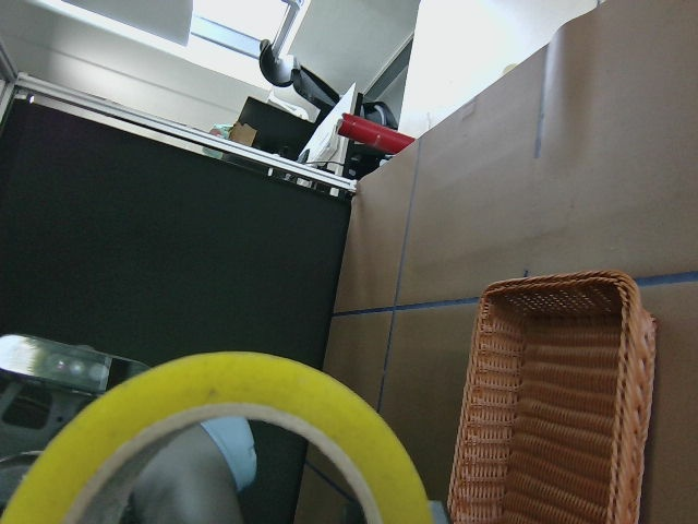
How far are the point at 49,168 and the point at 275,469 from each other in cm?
94.9

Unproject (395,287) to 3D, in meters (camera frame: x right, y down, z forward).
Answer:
(0.098, 0.059, 1.093)

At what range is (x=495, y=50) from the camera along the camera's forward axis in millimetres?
1124

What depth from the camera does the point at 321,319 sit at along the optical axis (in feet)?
4.705

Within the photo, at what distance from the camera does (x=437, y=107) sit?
1.337 metres

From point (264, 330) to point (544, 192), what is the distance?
0.884 metres

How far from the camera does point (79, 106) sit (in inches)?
50.38

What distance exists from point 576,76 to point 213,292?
98.9cm

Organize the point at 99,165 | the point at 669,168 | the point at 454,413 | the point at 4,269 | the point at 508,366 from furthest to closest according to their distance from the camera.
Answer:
the point at 99,165, the point at 4,269, the point at 454,413, the point at 508,366, the point at 669,168

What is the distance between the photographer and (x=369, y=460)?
109 millimetres

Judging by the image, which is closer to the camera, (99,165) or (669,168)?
(669,168)

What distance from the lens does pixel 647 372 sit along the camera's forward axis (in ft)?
1.563

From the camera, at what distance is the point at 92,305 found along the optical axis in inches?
48.12

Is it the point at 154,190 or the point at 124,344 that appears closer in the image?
the point at 124,344

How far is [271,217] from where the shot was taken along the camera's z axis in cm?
142.7

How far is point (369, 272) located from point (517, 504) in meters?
0.722

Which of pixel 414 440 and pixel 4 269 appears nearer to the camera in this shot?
pixel 414 440

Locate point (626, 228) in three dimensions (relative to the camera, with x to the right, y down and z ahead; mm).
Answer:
(307, -35, 560)

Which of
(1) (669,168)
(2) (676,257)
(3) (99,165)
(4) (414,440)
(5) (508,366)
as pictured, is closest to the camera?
(2) (676,257)

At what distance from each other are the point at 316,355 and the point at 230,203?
48.5 cm

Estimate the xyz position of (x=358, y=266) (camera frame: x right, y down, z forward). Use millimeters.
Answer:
(21, 17, 1338)

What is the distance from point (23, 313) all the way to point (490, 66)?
1.206m

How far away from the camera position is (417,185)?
43.81 inches
